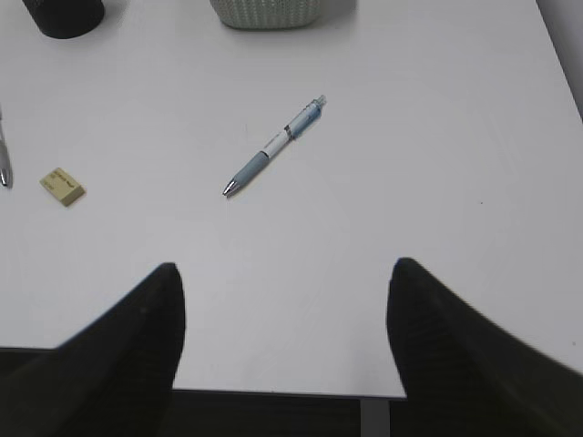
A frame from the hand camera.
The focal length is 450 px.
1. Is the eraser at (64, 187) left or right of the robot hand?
Left.
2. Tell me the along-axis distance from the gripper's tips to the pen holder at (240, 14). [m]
0.420 m.
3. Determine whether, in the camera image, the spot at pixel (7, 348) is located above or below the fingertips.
Below.
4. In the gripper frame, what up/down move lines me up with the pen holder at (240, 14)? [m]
0.057 m up.
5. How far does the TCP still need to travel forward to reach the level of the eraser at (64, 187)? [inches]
10.4 in.
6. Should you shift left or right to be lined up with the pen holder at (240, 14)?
Left.
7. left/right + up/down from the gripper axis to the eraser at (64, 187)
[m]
0.188 m left, 0.075 m down.
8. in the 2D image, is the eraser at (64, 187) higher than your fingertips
Yes.
